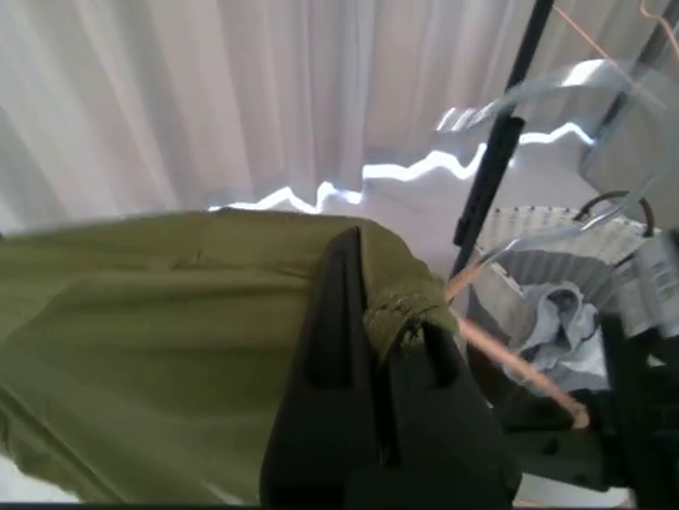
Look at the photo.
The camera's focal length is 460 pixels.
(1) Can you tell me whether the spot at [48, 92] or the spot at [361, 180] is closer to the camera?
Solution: The spot at [48, 92] is nearer the lens.
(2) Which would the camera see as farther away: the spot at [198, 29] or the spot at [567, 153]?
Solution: The spot at [567, 153], it's more distant.
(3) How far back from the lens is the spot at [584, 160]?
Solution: It's about 174.6 centimeters away.
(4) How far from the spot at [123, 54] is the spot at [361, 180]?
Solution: It's about 81.4 centimeters.
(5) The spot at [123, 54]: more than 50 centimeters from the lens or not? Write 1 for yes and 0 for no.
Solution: 1
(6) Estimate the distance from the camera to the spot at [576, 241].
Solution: About 104.6 centimeters.
